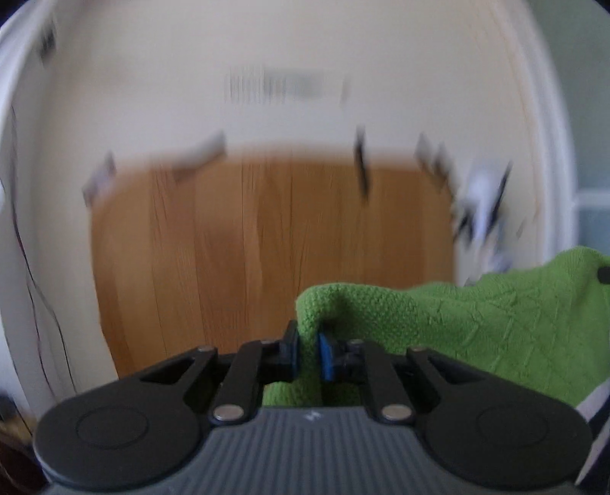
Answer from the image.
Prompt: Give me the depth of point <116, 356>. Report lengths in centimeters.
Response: 49.9 cm

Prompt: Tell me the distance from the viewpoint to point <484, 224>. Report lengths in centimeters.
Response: 53.6 cm

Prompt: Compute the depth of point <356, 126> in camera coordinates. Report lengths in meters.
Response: 0.555 m

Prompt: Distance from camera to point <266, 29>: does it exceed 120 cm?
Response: no

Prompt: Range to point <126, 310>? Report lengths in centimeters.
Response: 49.6 cm

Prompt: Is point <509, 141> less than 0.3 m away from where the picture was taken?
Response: no

